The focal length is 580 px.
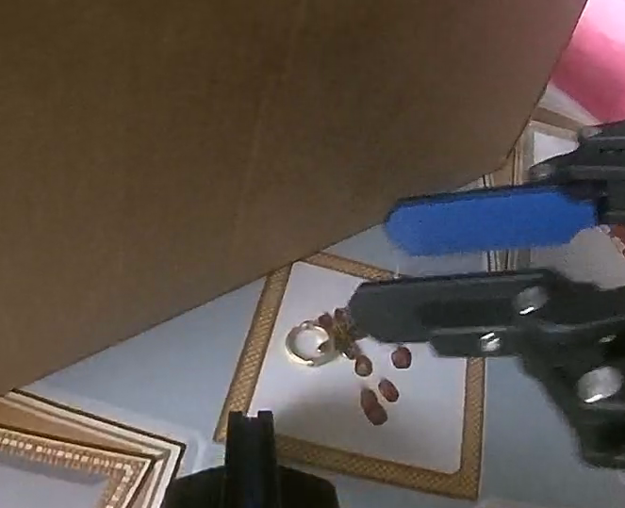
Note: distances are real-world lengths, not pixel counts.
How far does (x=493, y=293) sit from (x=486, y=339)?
10 millimetres

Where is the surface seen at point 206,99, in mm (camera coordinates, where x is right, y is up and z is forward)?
(-18, 27, 98)

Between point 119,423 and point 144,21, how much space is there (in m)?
0.090

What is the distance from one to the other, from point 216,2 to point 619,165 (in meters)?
0.119

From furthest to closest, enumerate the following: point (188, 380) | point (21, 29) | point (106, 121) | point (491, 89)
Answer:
point (491, 89) → point (188, 380) → point (106, 121) → point (21, 29)

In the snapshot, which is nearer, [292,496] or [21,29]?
[21,29]

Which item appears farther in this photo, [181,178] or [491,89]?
[491,89]

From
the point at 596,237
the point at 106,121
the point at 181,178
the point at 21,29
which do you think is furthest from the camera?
the point at 596,237

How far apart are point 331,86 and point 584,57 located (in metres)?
0.308

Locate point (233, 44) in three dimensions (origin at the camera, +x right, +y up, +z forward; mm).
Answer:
(-13, 35, 92)

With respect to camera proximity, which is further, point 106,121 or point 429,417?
point 429,417

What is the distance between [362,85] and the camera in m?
0.125

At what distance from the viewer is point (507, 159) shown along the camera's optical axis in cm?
23.7

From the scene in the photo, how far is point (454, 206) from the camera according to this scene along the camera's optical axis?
0.158 metres

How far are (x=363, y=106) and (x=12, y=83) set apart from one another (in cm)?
8.3

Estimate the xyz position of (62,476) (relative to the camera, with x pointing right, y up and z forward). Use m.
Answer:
(-0.054, -0.049, 0.112)

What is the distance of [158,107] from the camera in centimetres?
9.1

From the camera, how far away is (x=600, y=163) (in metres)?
0.149

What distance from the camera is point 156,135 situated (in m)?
0.095

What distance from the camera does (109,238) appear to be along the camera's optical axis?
0.107 m

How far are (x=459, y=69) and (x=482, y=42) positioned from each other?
0.010m

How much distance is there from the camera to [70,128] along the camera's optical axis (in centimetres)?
8.2

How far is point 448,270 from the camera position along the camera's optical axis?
0.184 meters
